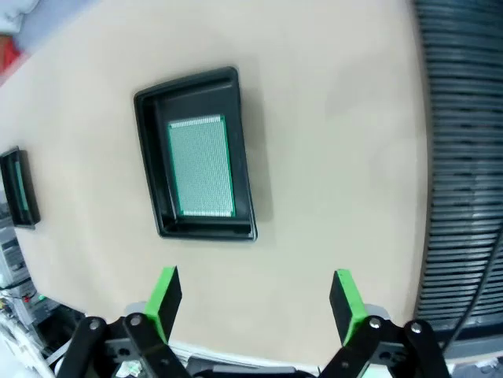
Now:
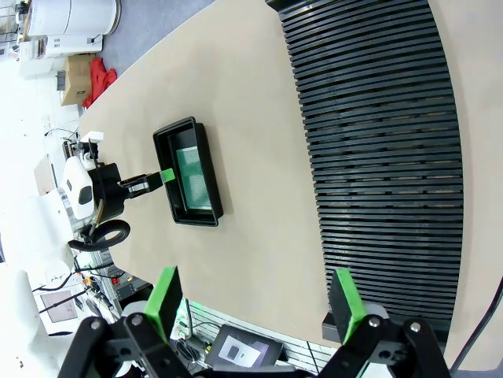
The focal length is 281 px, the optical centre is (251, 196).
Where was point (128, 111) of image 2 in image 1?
[79, 70]
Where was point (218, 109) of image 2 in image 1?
[270, 63]
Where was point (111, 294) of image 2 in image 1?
[26, 318]
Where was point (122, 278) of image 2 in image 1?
[34, 299]
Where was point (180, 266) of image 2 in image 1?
hidden
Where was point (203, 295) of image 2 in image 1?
[193, 335]
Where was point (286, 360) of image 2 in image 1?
out of view
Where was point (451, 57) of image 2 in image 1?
out of view
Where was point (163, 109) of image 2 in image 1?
[150, 61]
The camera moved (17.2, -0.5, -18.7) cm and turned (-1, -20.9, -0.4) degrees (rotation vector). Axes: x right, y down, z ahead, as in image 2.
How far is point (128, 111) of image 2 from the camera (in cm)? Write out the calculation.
Same point in image 1: (79, 70)
Lens distortion: too large to triangulate
Depth ≈ 63.1 cm
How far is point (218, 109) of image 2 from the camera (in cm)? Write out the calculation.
Same point in image 1: (270, 63)
Lens distortion: too large to triangulate
Depth ≈ 43.7 cm
